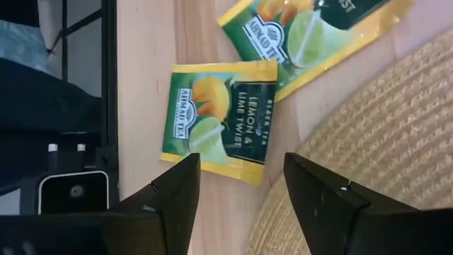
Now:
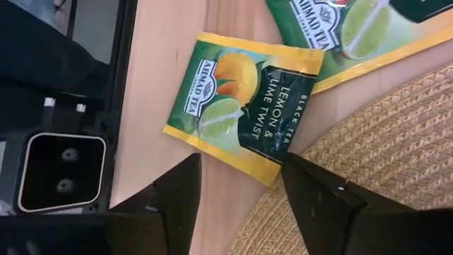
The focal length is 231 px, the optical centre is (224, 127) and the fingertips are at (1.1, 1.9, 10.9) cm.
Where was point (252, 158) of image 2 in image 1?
[239, 164]
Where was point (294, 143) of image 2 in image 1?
[270, 145]
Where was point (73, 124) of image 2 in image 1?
[76, 163]
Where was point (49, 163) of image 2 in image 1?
[59, 201]
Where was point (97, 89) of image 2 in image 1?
[94, 123]
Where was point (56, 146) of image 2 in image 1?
[63, 185]
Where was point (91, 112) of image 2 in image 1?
[91, 150]
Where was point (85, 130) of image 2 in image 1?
[88, 167]
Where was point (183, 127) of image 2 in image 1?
[176, 151]
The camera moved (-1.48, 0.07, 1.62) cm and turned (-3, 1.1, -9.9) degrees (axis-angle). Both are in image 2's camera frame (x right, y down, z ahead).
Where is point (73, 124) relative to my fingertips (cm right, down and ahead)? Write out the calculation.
In image 1: (76, 163)
Lens distortion: small
With the camera's turn undone = (76, 163) rotated by (3, -1.1, 9.9) degrees = (67, 125)
Shift in x = 67 - 73 = -6 px, too small to triangulate
Depth ≈ 14.5 cm
Right of the camera = (x - centre x) · depth / focal length = (73 - 224) · 14.5 / 231 = -9.5 cm
Down from the camera = (y - centre y) · depth / focal length = (124 - 127) · 14.5 / 231 = -0.2 cm
From the fingertips = (right, down, depth) - fingertips = (-9.5, -0.2, 14.5) - (1.1, 1.9, 10.9) = (-10.6, -2.1, 3.6) cm
Would the fingertips close on that exact spot? no
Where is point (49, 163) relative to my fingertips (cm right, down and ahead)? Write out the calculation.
In image 1: (59, 201)
Lens distortion: small
With the camera's turn undone = (59, 201) rotated by (3, -1.1, 9.9) degrees = (45, 159)
Shift in x = 45 - 49 = -4 px, too small to triangulate
Depth ≈ 12.9 cm
Right of the camera ≈ -9.9 cm
Down from the camera ≈ 2.1 cm
From the fingertips = (right, down, depth) - fingertips = (-9.9, 2.1, 12.9) - (1.1, 1.9, 10.9) = (-11.0, 0.2, 2.0) cm
Would the fingertips close on that exact spot? no
